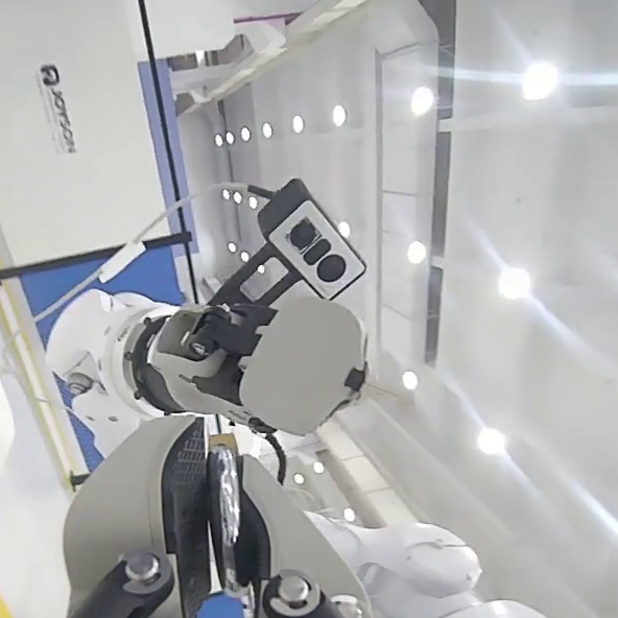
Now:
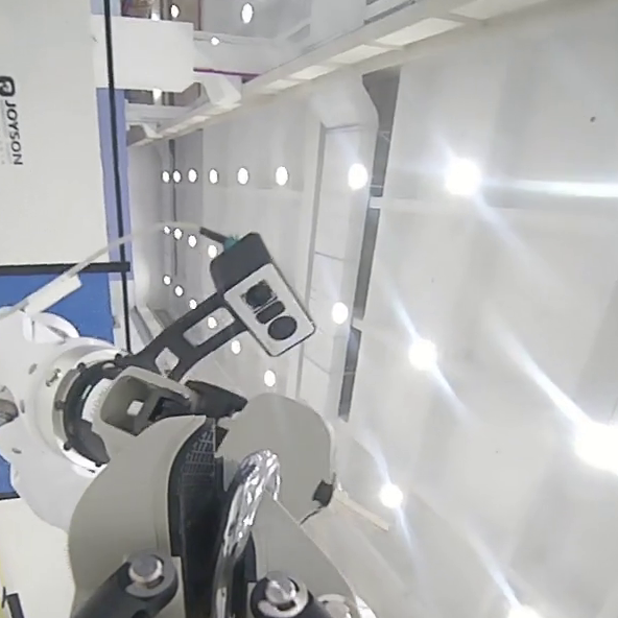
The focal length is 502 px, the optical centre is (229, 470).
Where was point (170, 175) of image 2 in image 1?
[223, 138]
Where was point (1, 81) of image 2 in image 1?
[45, 71]
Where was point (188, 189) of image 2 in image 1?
[243, 149]
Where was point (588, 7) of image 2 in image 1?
out of view
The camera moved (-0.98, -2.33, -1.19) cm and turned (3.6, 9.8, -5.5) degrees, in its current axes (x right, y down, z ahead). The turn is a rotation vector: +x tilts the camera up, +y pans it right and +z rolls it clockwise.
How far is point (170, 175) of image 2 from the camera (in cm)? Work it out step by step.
Match in image 1: (223, 138)
Lens distortion: too large to triangulate
Depth ~ 665.0 cm
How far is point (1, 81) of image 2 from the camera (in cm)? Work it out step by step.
Match in image 1: (45, 71)
Lens distortion: too large to triangulate
Depth ~ 242.7 cm
